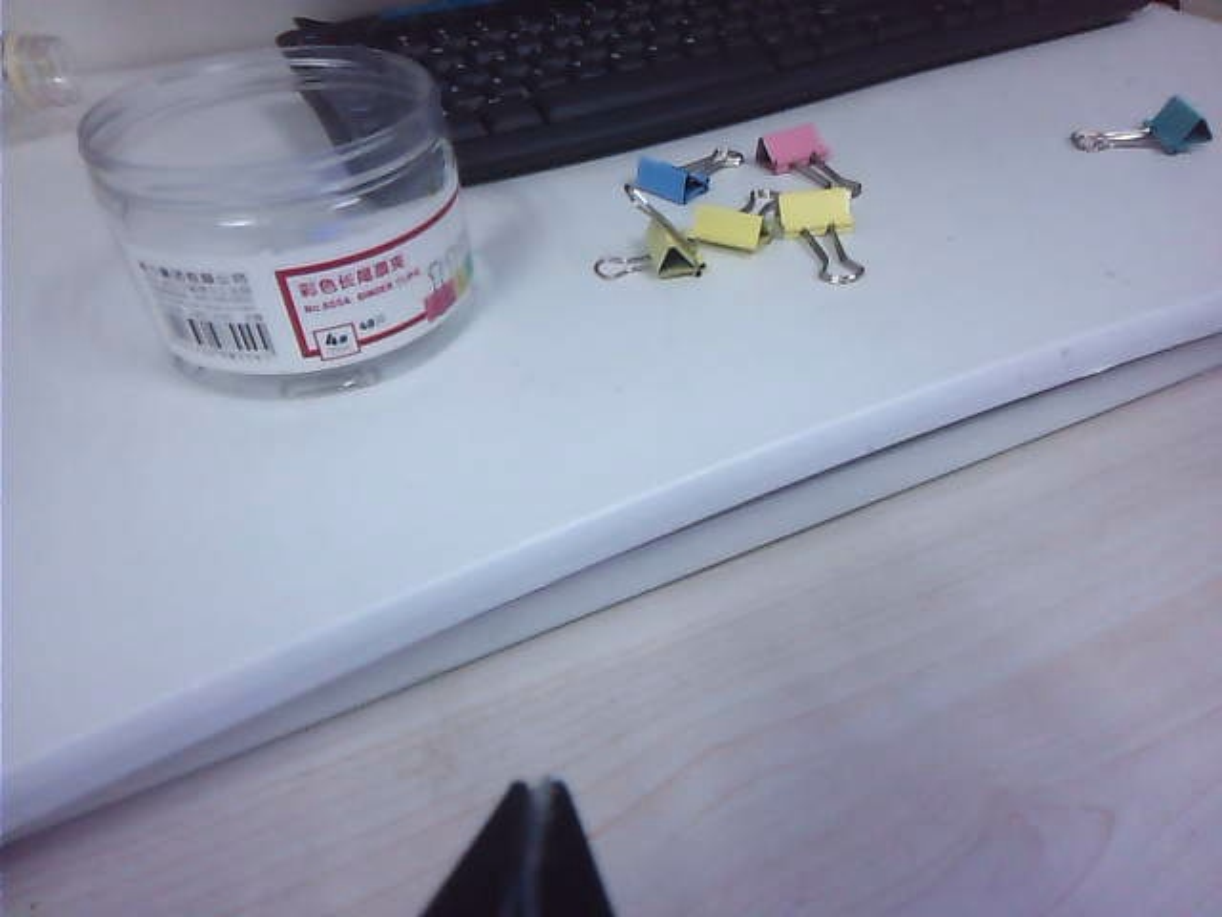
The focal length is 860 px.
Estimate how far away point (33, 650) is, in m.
0.19
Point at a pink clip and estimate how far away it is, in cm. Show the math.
Pixel: (791, 148)
Edge pixels: (757, 160), (822, 138)
Apparent size = sqrt((822 - 757)^2 + (160 - 138)^2) = 69 px
Physical size ≈ 2.9 cm
Distance = focal length * physical size / apparent size = 860 * 2.9 / 69 = 36.1 cm
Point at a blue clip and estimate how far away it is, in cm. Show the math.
Pixel: (663, 180)
Edge pixels: (639, 172), (702, 192)
Apparent size = sqrt((702 - 639)^2 + (192 - 172)^2) = 66 px
Physical size ≈ 2.7 cm
Distance = focal length * physical size / apparent size = 860 * 2.7 / 66 = 35.2 cm
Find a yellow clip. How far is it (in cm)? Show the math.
Pixel: (821, 209)
Edge pixels: (779, 213), (848, 208)
Apparent size = sqrt((848 - 779)^2 + (213 - 208)^2) = 69 px
Physical size ≈ 2.5 cm
Distance = focal length * physical size / apparent size = 860 * 2.5 / 69 = 31.2 cm
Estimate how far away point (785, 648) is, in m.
0.25
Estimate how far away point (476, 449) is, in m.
0.23
